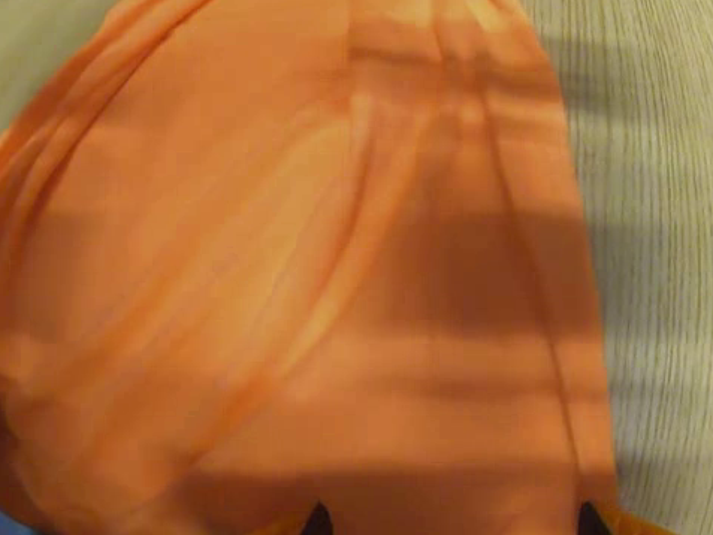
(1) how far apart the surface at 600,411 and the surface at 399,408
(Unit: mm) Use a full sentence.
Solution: The vector from the surface at 600,411 to the surface at 399,408 has a length of 59 mm.
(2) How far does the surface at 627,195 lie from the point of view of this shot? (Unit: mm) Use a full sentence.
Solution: The camera sees the surface at 627,195 at a depth of 138 mm.
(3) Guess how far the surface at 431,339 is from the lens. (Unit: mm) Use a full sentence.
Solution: Along the camera's viewing axis, the surface at 431,339 is 132 mm out.
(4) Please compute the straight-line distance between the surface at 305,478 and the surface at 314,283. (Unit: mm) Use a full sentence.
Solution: The estimated distance from the surface at 314,283 to the surface at 305,478 is 66 mm.
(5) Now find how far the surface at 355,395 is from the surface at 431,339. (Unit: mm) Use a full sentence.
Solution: The distance from the surface at 431,339 to the surface at 355,395 is 28 mm.
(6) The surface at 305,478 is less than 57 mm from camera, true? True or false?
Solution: False
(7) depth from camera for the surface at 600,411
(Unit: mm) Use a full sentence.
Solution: From the lens, the surface at 600,411 is about 119 mm away.
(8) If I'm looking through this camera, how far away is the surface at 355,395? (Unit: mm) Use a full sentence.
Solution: The image puts the surface at 355,395 at a depth of 132 mm.
